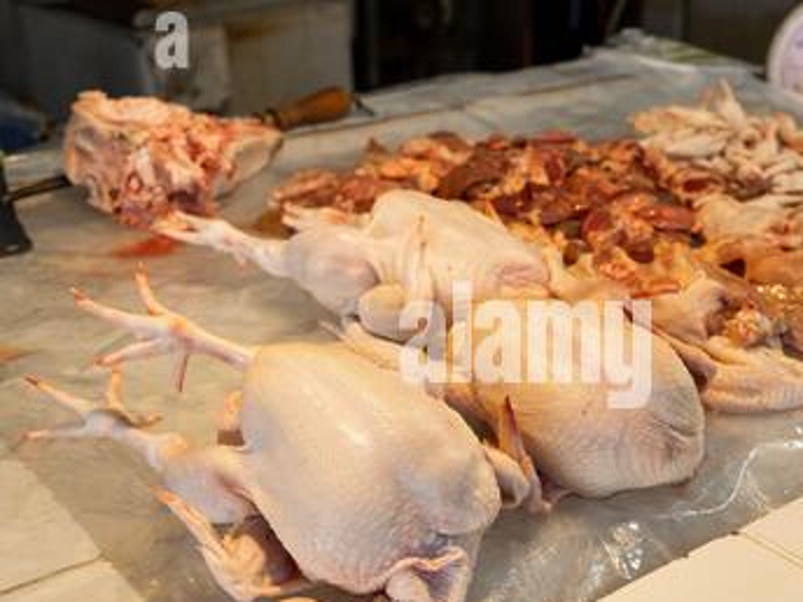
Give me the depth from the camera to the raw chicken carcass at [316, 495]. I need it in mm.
Roughly 1251 mm

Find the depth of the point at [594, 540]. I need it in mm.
Roughly 1362 mm

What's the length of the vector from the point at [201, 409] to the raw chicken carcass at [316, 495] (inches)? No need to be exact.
Roughly 11 in

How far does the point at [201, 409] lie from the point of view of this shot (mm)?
Roughly 1503 mm

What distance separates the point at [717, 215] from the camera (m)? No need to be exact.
Roughly 1.82 m

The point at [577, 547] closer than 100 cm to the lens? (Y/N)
N

